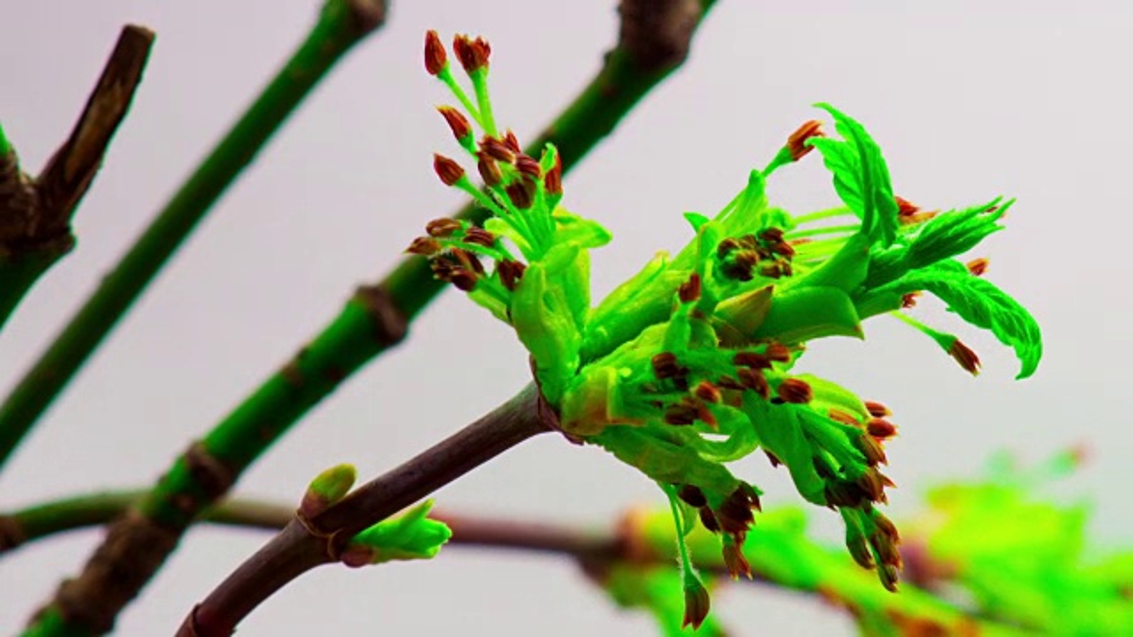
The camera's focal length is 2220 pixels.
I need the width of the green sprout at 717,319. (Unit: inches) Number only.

1.4

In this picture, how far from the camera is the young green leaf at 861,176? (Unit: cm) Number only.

14.9

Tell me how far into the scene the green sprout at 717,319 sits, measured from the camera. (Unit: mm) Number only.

148

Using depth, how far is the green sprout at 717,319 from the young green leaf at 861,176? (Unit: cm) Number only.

1.4

